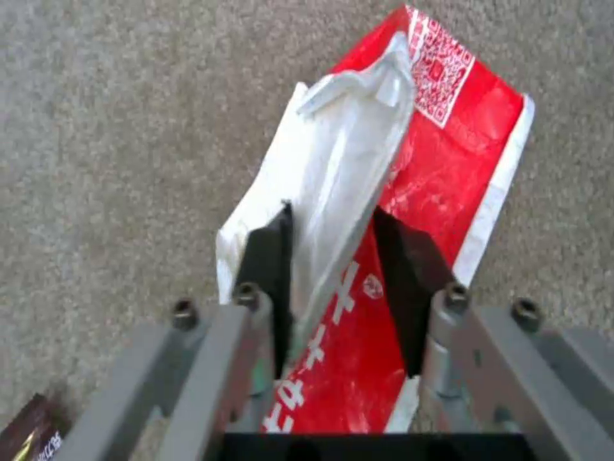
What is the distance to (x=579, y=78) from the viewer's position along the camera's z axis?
5.64 inches

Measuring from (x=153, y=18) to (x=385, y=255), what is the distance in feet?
0.510

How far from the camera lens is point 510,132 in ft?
0.455

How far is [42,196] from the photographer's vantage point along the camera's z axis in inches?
6.47

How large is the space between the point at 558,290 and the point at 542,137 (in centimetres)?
5.3

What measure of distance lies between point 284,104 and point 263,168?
2.7 centimetres

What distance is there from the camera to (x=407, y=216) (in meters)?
0.141

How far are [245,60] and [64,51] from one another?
4.10 inches

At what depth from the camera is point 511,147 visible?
138mm

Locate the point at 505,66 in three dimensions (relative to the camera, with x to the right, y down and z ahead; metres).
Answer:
(0.095, -0.059, 0.148)

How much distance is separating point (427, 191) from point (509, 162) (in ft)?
0.122

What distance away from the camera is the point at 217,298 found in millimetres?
150

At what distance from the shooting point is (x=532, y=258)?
0.138 m

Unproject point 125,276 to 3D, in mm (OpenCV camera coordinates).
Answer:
(-92, 17, 156)

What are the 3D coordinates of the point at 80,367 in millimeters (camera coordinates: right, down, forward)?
(-113, 51, 154)

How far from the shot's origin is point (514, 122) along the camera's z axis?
0.139m

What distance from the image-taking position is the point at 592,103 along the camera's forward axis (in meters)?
0.142

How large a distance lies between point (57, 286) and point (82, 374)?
3.7 cm
